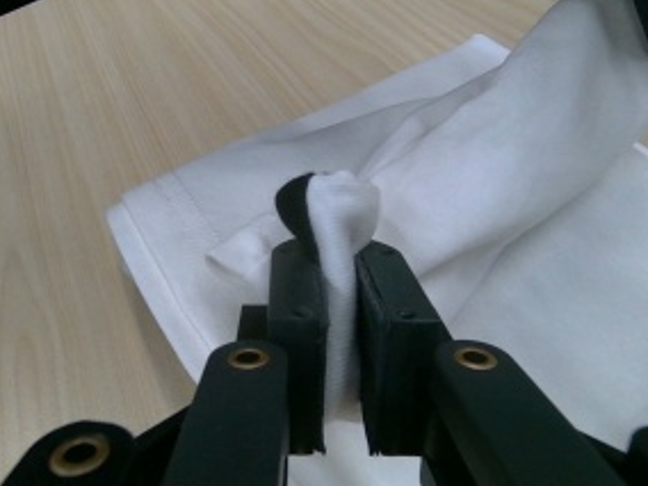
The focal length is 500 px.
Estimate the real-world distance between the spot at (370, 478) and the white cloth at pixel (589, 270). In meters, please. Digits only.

0.100

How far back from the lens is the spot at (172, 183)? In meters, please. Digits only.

0.215

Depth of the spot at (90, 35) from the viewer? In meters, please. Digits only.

0.315

